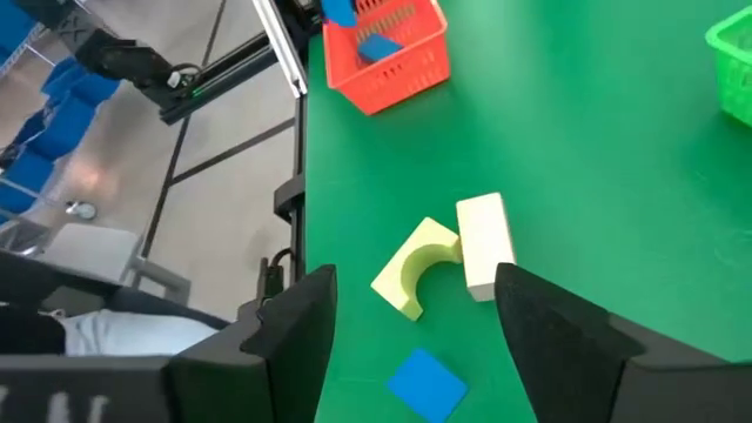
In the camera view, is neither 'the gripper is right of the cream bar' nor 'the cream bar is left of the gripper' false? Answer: No.
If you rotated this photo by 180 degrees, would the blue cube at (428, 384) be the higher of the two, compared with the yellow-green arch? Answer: Yes.
